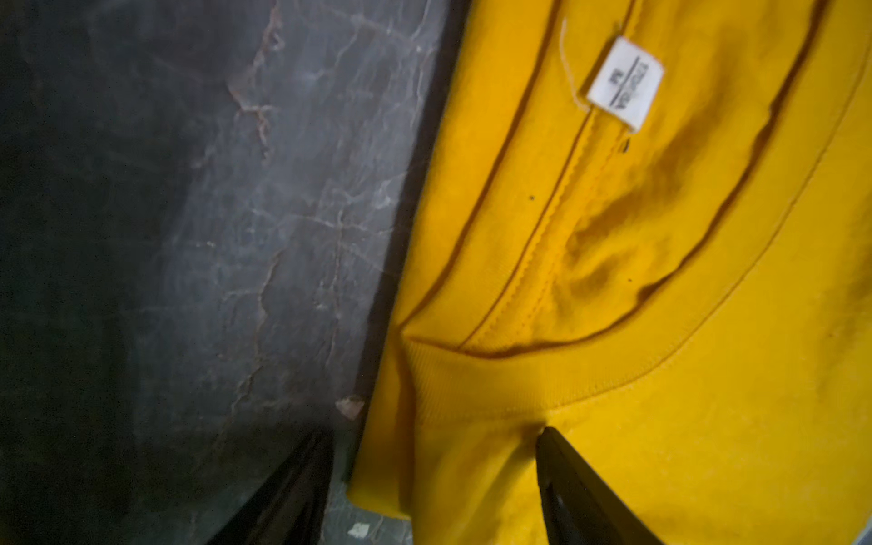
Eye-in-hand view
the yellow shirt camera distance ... 90 millimetres
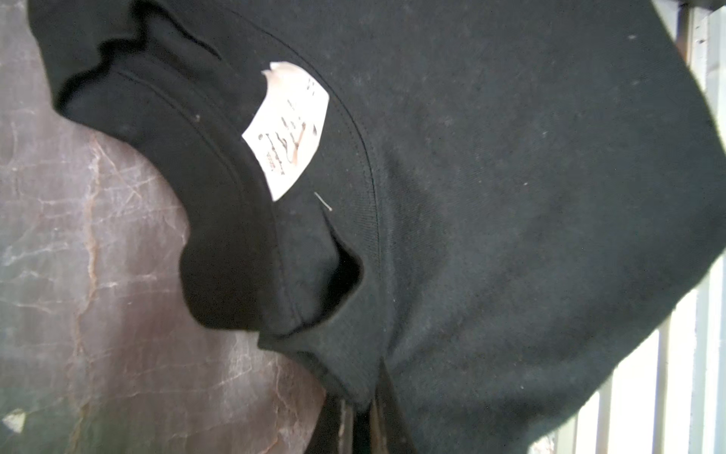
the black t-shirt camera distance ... 110 millimetres
